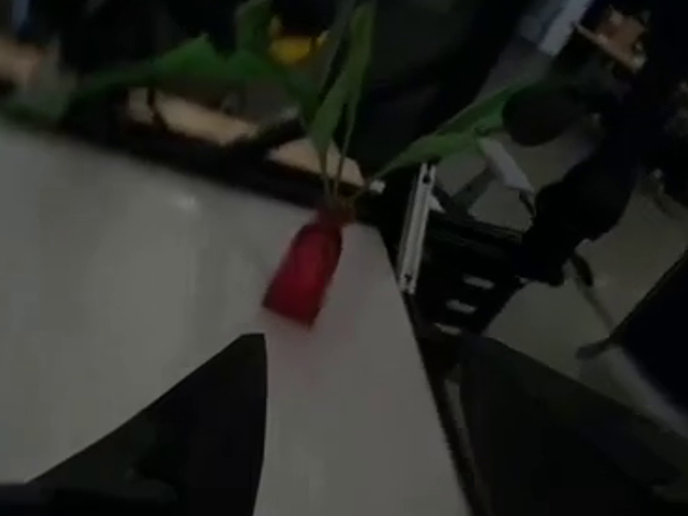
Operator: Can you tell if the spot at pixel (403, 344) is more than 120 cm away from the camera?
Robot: no
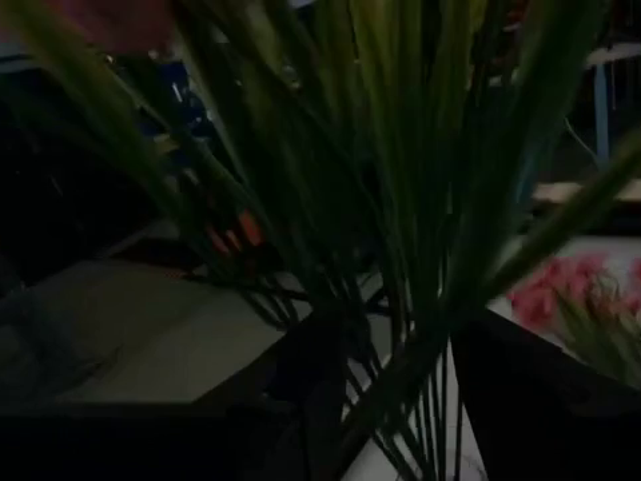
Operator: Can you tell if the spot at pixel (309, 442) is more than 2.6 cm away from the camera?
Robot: yes
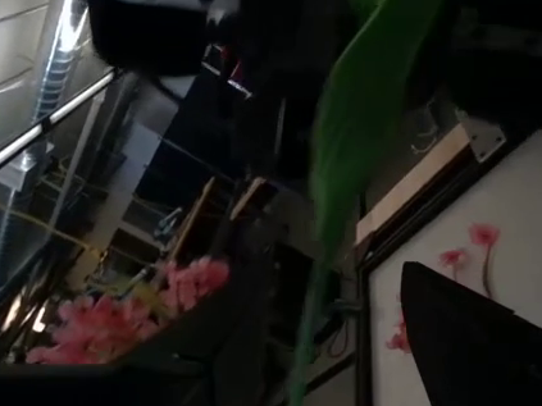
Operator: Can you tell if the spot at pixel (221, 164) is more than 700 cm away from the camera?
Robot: no
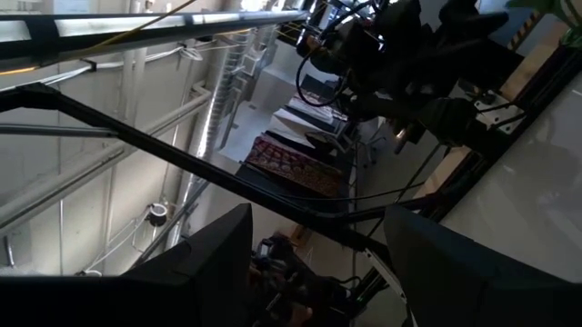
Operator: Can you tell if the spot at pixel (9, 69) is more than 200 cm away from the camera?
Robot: no
